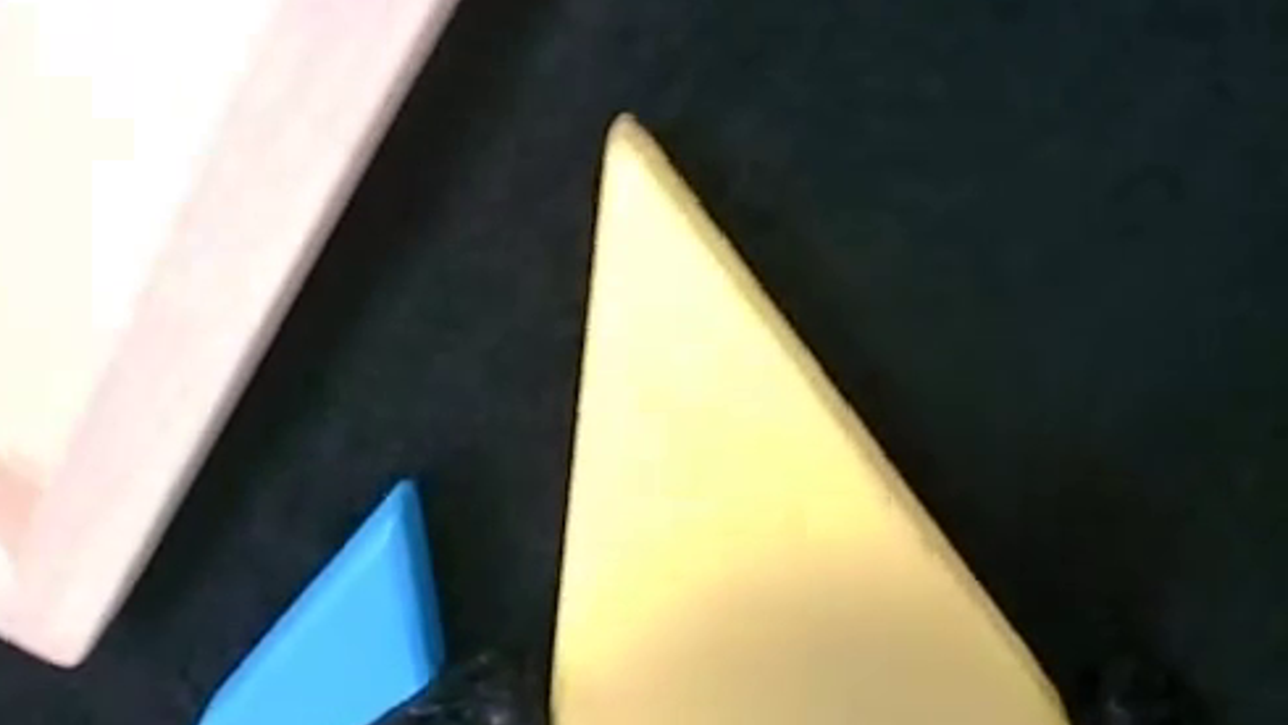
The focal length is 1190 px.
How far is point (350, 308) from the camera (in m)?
0.104
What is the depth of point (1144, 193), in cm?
9.6
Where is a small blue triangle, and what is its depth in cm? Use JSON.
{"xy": [335, 644], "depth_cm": 12.0}
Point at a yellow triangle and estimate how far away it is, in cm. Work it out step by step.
Position in the image: (745, 671)
Edge pixels: (563, 562), (995, 605)
Span in pixels = sqrt((995 - 563)^2 + (605 - 562)^2) = 434 px
Physical span ≈ 4.0 cm
Distance from the camera = focal length * physical span / span in pixels = 1190 * 4.0 / 434 = 11.0 cm
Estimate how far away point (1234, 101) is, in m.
0.093
